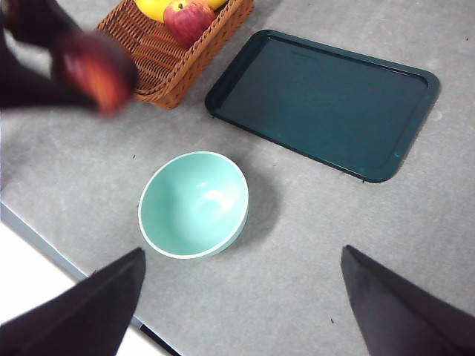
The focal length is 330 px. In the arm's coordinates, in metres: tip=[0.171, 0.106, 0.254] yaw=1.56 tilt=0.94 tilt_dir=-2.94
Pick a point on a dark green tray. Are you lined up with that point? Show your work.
Dark green tray: at (323, 100)
Going straight down, the gripper lands at: (308, 331)
Error right in the picture ≈ 0.045 m
Error up in the picture ≈ 0.269 m
Picture right, in the arm's axes = (cos(yaw), sin(yaw)) = (cos(1.56), sin(1.56)) = (0.011, 1.000)
Picture up, in the arm's axes = (-sin(yaw), cos(yaw)) = (-1.000, 0.011)
Move = error right × picture right + error up × picture up = 0.045 × (0.011, 1.000) + 0.269 × (-1.000, 0.011) = (-0.269, 0.048) m
Goal = tip + move = (0.171, 0.106) + (-0.269, 0.048) = (-0.098, 0.154) m
Length of the move = √((-0.269)² + 0.048²) = 0.273 m
Lined up (within 0.02 m)? 0.273 ≥ 0.02, so no
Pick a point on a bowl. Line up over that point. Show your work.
Bowl: at (194, 204)
Going straight down, the gripper lands at: (308, 331)
Error right in the picture ≈ -0.124 m
Error up in the picture ≈ 0.141 m
Picture right, in the arm's axes = (cos(yaw), sin(yaw)) = (cos(1.56), sin(1.56)) = (0.011, 1.000)
Picture up, in the arm's axes = (-sin(yaw), cos(yaw)) = (-1.000, 0.011)
Move = error right × picture right + error up × picture up = -0.124 × (0.011, 1.000) + 0.141 × (-1.000, 0.011) = (-0.142, -0.122) m
Goal = tip + move = (0.171, 0.106) + (-0.142, -0.122) = (0.029, -0.016) m
Length of the move = √((-0.142)² + (-0.122)²) = 0.187 m
Lined up to begin with (within 0.02 m)? 0.187 ≥ 0.02, so no
